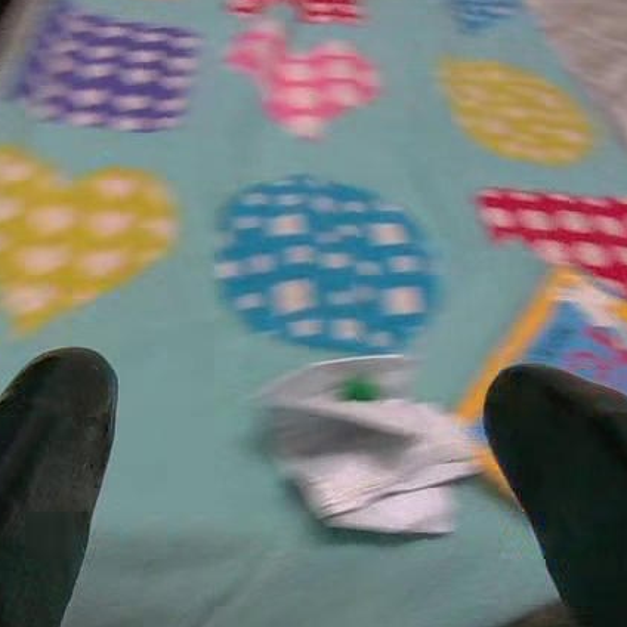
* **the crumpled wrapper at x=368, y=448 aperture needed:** 9.4 centimetres
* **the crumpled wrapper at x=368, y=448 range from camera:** 25.5 centimetres
